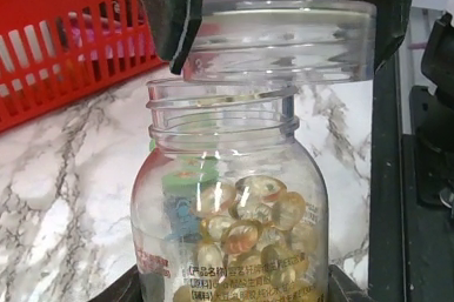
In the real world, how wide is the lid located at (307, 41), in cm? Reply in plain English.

The estimated width of the lid located at (307, 41) is 1.4 centimeters.

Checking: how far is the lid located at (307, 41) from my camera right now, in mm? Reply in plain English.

The estimated depth of the lid located at (307, 41) from the camera is 79 millimeters.

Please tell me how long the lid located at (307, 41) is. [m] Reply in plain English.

The longest side of the lid located at (307, 41) is approximately 0.034 meters.

